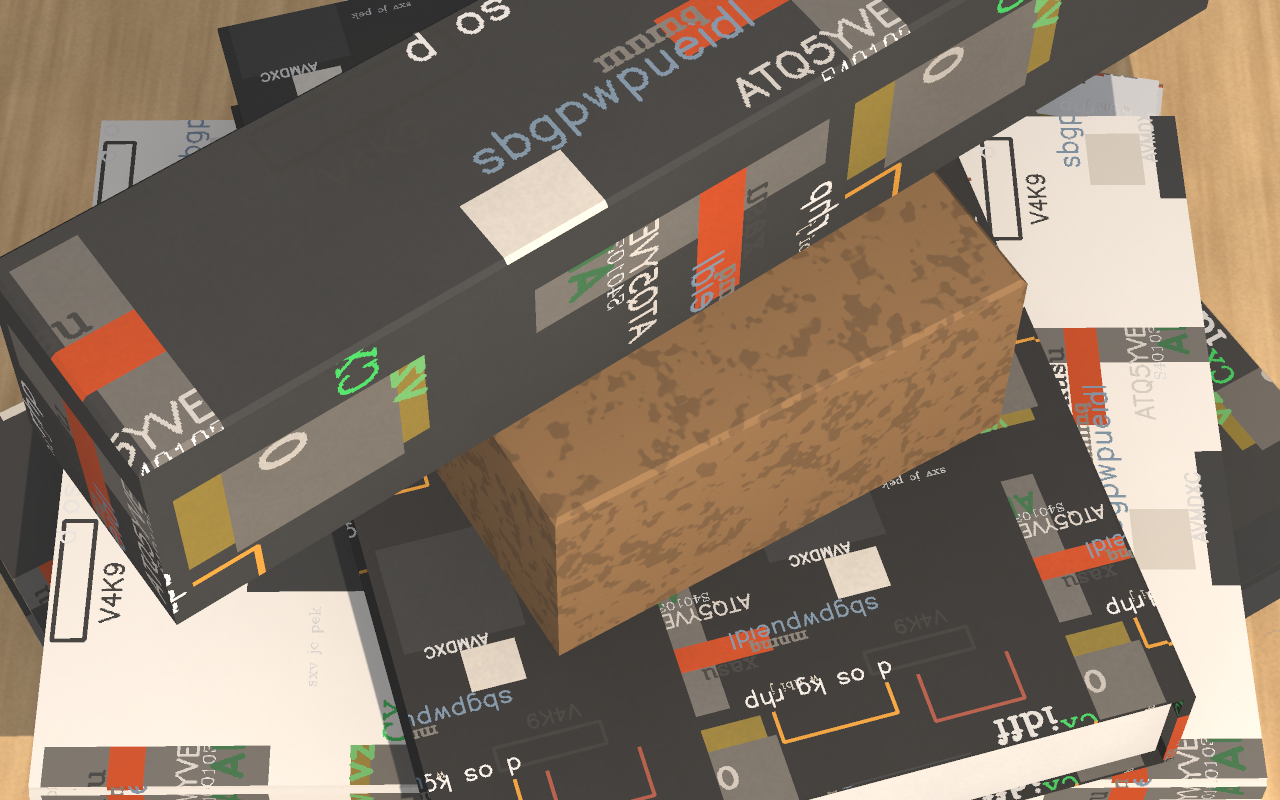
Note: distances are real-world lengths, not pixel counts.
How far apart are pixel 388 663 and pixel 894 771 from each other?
0.088 m

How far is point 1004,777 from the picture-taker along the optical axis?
468 millimetres

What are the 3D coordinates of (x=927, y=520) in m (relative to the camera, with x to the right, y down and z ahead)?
(0.046, 0.019, 0.473)

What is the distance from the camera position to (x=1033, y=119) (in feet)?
1.796

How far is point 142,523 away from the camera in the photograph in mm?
396

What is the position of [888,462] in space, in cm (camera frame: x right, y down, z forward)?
(4.0, 1.0, 47.1)

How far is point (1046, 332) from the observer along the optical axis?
52.2 cm

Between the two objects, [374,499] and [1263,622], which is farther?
[1263,622]

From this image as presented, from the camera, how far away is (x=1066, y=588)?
18.38 inches

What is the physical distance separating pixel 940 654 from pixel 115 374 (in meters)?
0.143

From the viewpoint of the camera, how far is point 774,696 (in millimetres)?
456

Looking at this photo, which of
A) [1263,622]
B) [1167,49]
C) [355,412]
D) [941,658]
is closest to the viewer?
[355,412]

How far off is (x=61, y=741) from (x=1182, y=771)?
18.1 centimetres

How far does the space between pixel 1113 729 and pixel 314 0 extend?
0.853 feet

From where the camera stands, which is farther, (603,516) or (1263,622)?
(1263,622)

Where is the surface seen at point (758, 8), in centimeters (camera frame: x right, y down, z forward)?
(1.7, -5.6, 42.4)

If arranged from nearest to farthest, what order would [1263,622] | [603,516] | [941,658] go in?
1. [603,516]
2. [941,658]
3. [1263,622]

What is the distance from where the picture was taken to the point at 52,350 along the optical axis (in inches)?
15.39

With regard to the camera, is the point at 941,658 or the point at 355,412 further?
the point at 941,658

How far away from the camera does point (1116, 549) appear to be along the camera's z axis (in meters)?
0.471

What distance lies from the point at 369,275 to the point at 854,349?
0.082m

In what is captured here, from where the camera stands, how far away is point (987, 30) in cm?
43.6
